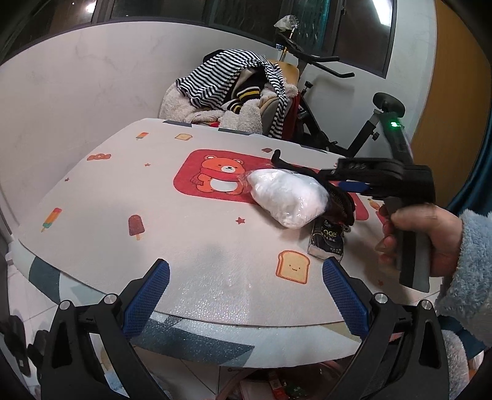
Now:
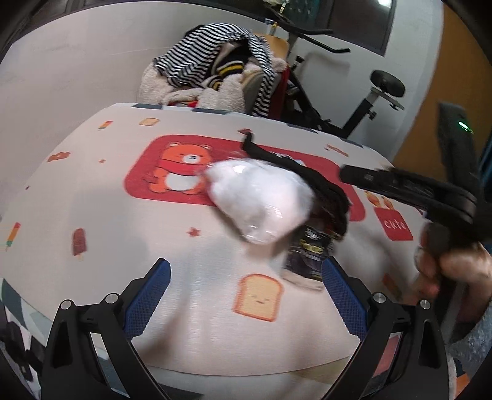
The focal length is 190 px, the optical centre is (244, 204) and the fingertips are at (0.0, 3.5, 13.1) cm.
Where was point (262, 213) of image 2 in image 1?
[295, 203]
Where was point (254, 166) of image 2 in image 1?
[285, 173]
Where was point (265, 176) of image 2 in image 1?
[294, 179]
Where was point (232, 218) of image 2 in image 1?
[269, 210]
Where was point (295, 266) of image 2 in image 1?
[319, 244]
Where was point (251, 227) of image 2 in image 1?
[285, 214]
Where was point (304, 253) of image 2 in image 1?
[324, 236]
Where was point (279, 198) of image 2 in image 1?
[306, 194]
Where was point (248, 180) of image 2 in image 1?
[281, 182]
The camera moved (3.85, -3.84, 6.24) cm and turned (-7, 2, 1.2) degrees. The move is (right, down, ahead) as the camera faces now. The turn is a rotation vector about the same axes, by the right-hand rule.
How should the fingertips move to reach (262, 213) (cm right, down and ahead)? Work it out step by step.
Same point in image 1: (295, 203)
Lens distortion: small
Corrected for the turn = (295, 203) rotated by (7, -2, -1.2) degrees = (288, 179)
Disparity in y = 179 - 213 = -34 px
Pixels from centre = 179 - 204 = -25 px
Depth = (focal length * move down - pixels from centre * move ahead) / disparity = (190 * (-3.84) - (-25) * 6.24) / (-34) = (-729.6 - (-156)) / (-34) = -573.6 / (-34) = 16.9 cm
Right of the camera = (x - centre x) * depth / focal length = (262 - 244) * 16.9 / 190 = 1.6 cm
Down from the camera = (y - centre y) * depth / focal length = (213 - 204) * 16.9 / 190 = 0.8 cm
Offset = (right, down, depth) - fingertips = (1.6, 0.8, 16.9) - (0.0, 3.5, 13.1) = (1.6, -2.7, 3.8) cm
Is that point where the fingertips would close? no
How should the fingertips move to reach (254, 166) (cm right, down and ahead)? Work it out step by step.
Same point in image 1: (285, 173)
Lens distortion: too large to triangulate
Depth ≈ 20.0 cm
Right of the camera = (x - centre x) * depth / focal length = (254 - 244) * 20.0 / 190 = 1.1 cm
Down from the camera = (y - centre y) * depth / focal length = (166 - 204) * 20.0 / 190 = -4.0 cm
Offset = (right, down, depth) - fingertips = (1.1, -4.0, 20.0) - (0.0, 3.5, 13.1) = (1.1, -7.5, 6.9) cm
Is that point where the fingertips would close? no
